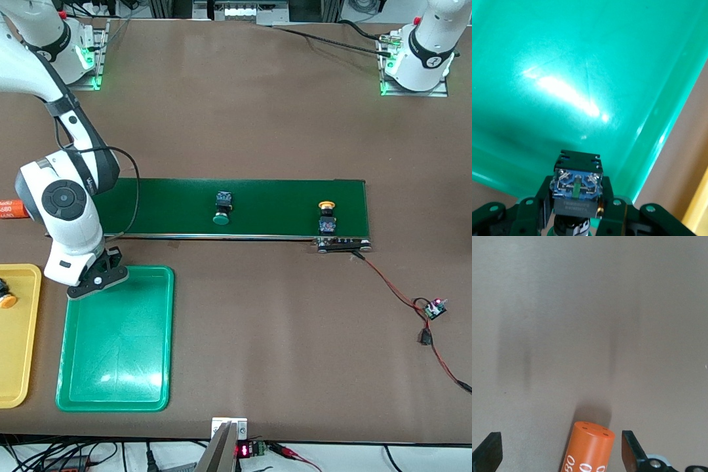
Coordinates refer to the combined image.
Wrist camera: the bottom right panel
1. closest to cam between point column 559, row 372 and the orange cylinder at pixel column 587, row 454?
orange cylinder at pixel column 587, row 454
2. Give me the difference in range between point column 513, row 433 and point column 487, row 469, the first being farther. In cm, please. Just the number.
9.7
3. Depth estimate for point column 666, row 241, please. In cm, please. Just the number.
26.6
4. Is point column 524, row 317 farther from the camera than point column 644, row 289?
No
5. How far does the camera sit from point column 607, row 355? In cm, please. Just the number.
24.4
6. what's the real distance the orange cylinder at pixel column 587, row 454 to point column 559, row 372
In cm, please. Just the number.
9.0
